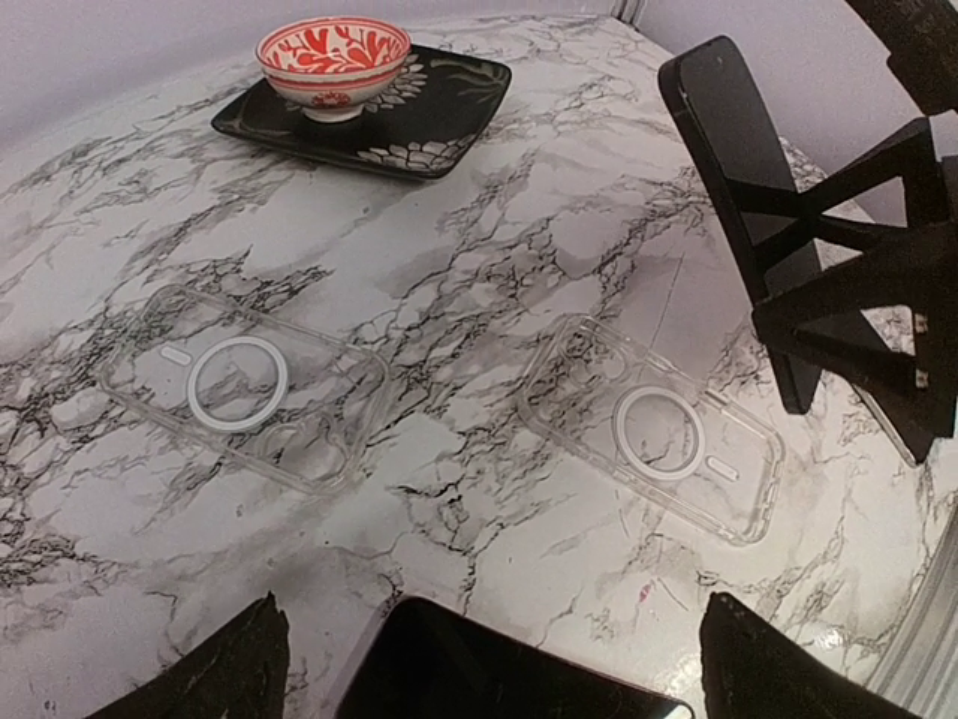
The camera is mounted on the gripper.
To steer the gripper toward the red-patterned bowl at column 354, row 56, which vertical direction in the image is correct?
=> Up.
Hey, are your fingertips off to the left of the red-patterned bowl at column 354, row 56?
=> No.
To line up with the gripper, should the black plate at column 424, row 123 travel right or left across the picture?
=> Right.
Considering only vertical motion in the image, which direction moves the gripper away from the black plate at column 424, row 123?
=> Down.
